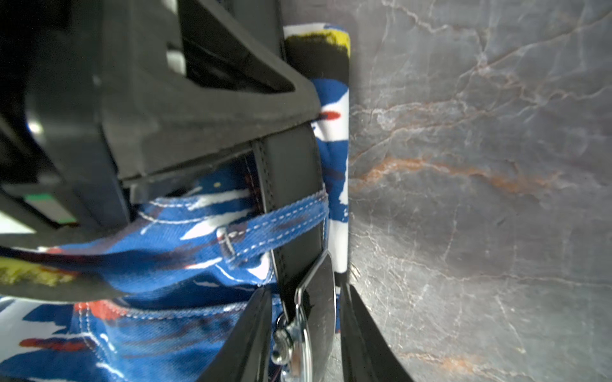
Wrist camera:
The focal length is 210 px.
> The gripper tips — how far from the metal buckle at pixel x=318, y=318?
Approximately 1.1 centimeters.
